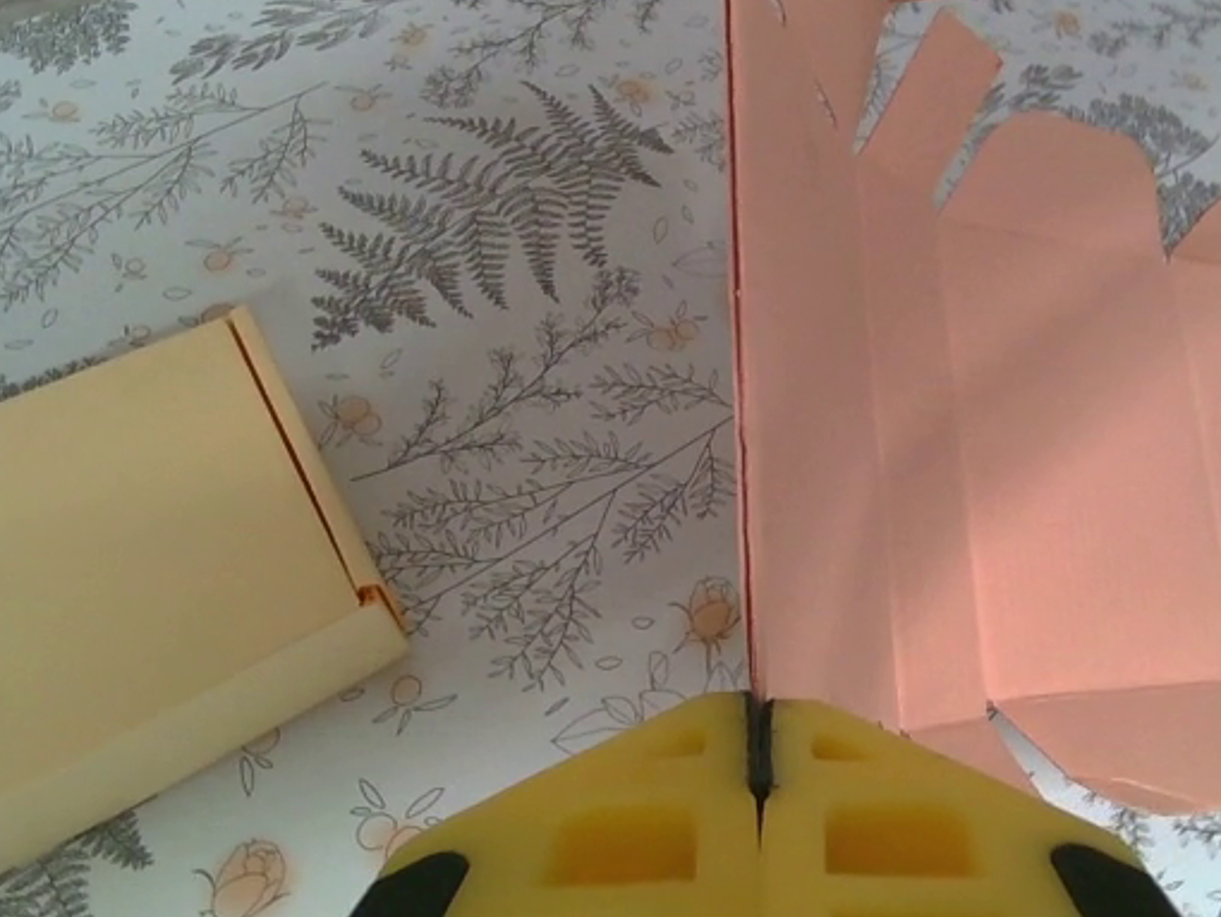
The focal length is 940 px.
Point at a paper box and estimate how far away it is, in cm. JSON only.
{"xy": [175, 585], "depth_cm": 22.9}
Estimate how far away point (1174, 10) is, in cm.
47.0
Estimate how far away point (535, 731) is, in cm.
26.4
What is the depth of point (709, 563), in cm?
29.5
